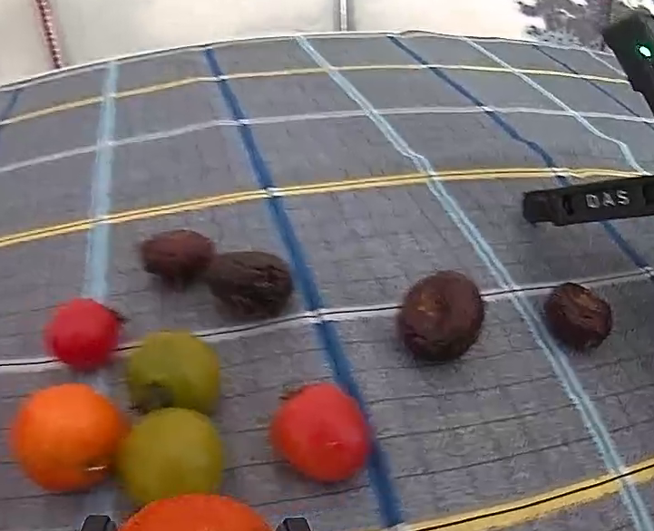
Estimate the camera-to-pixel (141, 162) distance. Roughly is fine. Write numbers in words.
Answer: Fifteen inches.
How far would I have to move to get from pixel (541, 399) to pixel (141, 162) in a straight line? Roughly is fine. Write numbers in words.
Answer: Eleven inches.
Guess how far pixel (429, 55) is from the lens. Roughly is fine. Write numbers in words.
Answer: Twenty-three inches.
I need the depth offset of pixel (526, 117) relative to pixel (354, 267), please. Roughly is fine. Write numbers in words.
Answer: Seven inches.
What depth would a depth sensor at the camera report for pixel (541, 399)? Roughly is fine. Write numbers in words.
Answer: Nine inches.
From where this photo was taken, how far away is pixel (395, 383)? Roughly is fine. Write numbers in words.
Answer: Nine inches.
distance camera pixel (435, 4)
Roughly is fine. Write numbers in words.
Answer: Thirty-six inches.
